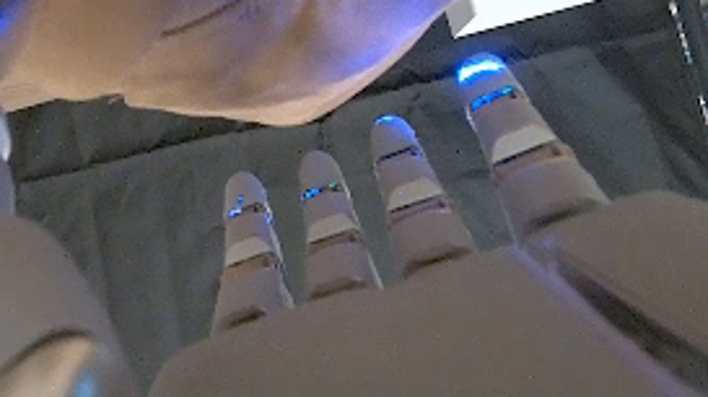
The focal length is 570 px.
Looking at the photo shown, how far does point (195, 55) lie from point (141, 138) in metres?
0.514

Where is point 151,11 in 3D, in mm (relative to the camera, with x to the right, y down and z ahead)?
(-48, -42, 130)

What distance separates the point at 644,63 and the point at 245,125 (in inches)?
16.73

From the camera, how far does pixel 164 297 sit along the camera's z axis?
2.201 feet

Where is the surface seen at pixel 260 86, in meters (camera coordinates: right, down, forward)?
(-0.034, -0.037, 0.203)

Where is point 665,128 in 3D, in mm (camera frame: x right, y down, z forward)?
(307, -72, 719)

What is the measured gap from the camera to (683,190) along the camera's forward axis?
719 millimetres

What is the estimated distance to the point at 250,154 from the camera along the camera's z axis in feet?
2.175

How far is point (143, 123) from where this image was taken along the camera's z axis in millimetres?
640

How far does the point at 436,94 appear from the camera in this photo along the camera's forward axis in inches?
26.94

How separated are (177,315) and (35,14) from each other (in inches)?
23.75

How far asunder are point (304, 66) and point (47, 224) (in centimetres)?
56.3

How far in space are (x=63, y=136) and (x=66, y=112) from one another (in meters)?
0.026

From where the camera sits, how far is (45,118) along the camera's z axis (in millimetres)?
620

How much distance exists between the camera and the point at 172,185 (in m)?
0.655

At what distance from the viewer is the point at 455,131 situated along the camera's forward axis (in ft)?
2.264

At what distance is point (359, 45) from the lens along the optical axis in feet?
0.685
